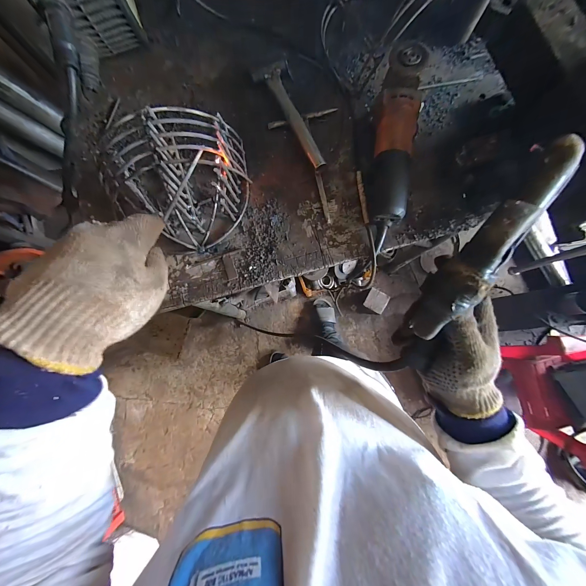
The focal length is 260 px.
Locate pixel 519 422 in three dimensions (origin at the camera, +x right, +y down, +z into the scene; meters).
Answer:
(0.233, 0.133, 0.265)

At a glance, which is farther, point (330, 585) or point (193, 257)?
point (193, 257)

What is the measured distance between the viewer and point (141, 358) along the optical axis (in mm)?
1318

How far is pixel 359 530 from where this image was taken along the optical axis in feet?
0.58

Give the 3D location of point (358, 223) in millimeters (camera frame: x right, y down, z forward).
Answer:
(115, -123, 455)

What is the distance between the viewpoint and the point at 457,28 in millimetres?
470

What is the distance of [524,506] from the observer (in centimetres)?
25.2

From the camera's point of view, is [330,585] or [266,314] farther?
[266,314]

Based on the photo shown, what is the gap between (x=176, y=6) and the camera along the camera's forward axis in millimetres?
500

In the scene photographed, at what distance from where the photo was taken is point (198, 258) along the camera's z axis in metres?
0.45

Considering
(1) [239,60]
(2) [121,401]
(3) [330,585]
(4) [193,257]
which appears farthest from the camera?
(2) [121,401]

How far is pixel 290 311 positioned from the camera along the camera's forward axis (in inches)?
51.43

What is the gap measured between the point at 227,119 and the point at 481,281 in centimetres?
51.0

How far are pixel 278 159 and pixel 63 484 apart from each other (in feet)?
1.66

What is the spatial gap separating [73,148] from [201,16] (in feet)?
1.18

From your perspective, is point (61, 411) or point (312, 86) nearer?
point (61, 411)

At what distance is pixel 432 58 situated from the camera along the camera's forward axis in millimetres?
494

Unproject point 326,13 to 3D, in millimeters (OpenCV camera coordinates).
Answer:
(66, -542, 497)

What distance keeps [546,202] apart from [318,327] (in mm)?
1066

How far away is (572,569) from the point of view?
0.16 meters

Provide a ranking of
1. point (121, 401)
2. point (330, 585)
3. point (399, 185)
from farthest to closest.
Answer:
point (121, 401) > point (399, 185) > point (330, 585)

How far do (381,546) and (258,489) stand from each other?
0.335ft

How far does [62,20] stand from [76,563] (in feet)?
2.20
